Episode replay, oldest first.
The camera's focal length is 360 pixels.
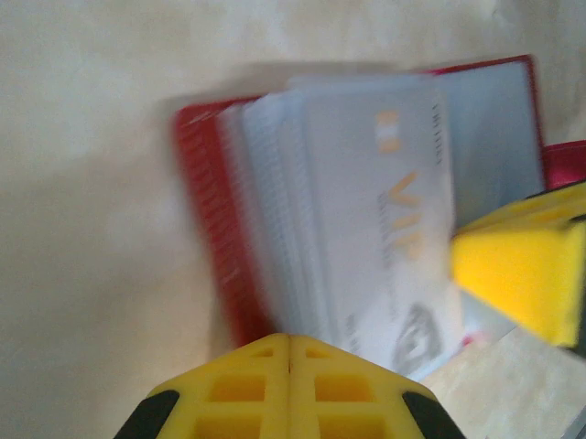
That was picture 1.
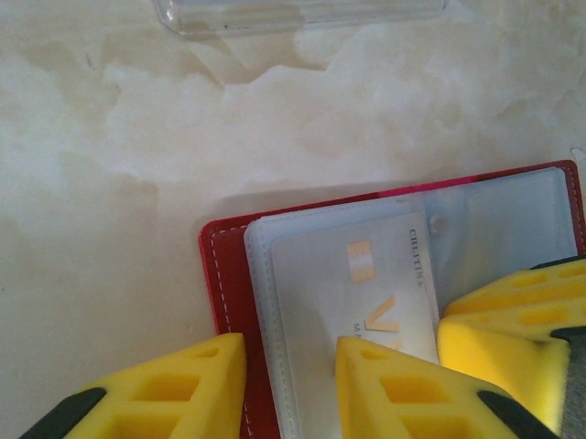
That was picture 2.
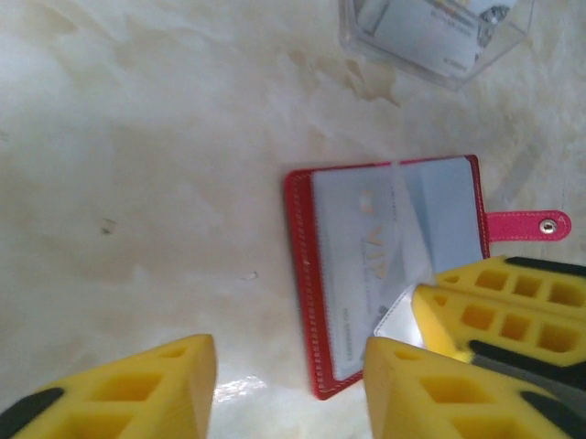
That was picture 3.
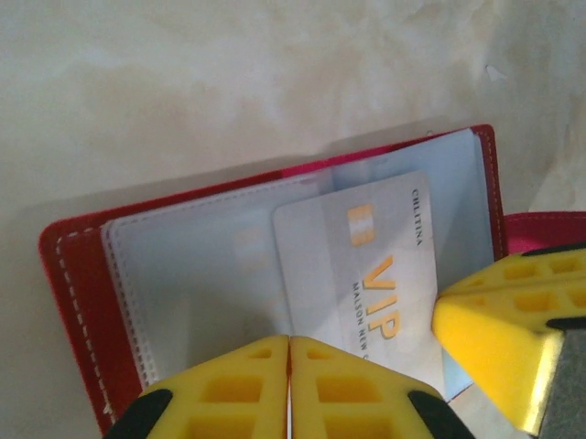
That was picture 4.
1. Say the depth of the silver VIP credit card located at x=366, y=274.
About 10.6 cm.
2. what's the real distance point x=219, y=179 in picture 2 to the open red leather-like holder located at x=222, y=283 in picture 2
About 2.8 cm, straight-line.
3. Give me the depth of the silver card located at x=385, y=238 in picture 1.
Somewhere near 10.3 cm.
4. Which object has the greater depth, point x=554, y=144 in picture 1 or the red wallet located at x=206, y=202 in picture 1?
I'd go with point x=554, y=144 in picture 1.
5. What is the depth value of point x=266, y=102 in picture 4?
10.0 cm from the camera.
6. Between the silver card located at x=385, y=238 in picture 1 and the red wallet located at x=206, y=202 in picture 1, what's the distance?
It comes to 5.1 cm.
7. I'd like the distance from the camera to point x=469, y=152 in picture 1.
Roughly 12.7 cm from the viewpoint.
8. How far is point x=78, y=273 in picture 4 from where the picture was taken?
Maybe 7.3 cm.
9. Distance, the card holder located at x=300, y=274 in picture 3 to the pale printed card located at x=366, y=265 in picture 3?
I'd say 3.9 cm.
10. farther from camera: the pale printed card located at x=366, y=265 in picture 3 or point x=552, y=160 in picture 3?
The more distant is point x=552, y=160 in picture 3.
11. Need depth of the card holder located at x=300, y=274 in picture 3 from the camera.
Approximately 15.8 cm.
